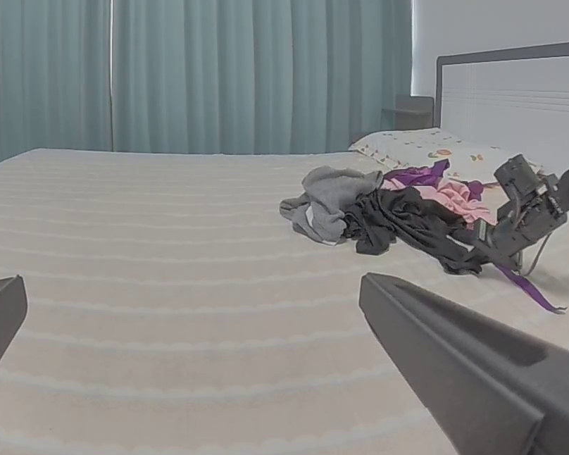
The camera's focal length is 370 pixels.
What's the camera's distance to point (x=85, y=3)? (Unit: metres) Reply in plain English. The camera sees point (x=85, y=3) at a depth of 1.48 metres.
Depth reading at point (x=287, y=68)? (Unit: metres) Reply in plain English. From the lens, point (x=287, y=68) is about 1.83 metres away.
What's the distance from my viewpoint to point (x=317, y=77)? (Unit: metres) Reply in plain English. The camera is separated from point (x=317, y=77) by 1.88 metres.
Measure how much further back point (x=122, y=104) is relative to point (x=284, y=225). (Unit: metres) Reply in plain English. From the viewpoint, point (x=122, y=104) is farther than point (x=284, y=225) by approximately 0.90 metres.
